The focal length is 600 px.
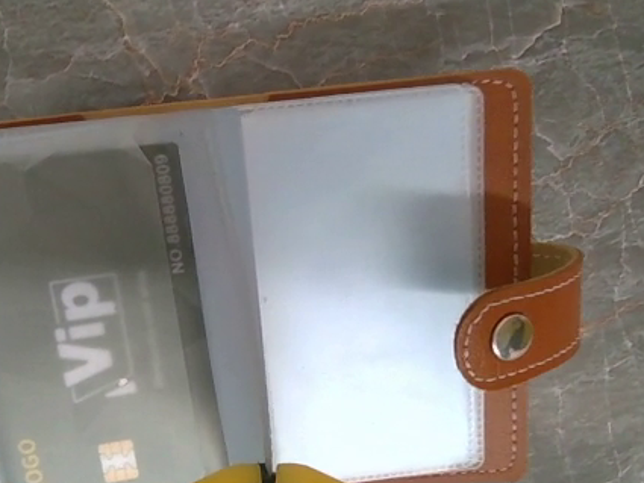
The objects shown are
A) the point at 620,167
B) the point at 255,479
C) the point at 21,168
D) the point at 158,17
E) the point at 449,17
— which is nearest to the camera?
the point at 255,479

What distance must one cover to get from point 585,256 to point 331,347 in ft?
0.32

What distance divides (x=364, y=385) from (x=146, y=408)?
0.05m

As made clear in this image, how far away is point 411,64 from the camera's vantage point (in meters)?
0.16

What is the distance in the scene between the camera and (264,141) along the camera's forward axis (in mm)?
127

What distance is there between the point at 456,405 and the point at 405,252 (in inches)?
1.68

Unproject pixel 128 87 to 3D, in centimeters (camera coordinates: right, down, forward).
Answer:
(-4.6, -3.7, 14.1)

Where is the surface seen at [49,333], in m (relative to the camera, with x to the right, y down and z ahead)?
(-0.061, 0.021, 0.127)

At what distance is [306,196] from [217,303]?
3.2 centimetres

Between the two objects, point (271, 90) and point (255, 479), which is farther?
point (271, 90)

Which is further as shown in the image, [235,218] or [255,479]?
[235,218]

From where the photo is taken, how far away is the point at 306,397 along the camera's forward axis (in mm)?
142

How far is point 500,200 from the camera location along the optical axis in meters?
0.14

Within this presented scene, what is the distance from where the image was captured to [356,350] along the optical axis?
0.465 ft

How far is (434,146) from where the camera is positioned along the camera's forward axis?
0.14 m

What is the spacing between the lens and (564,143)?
0.18m

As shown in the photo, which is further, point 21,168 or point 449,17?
point 449,17

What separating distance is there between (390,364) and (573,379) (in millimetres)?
89

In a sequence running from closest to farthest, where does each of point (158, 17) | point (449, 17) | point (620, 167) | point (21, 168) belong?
point (21, 168) < point (158, 17) < point (449, 17) < point (620, 167)

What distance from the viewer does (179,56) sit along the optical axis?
5.64 inches

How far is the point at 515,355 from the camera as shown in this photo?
4.87 inches

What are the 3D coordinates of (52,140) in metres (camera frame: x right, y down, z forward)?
(-0.055, -0.021, 0.119)

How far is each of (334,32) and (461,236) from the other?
61mm
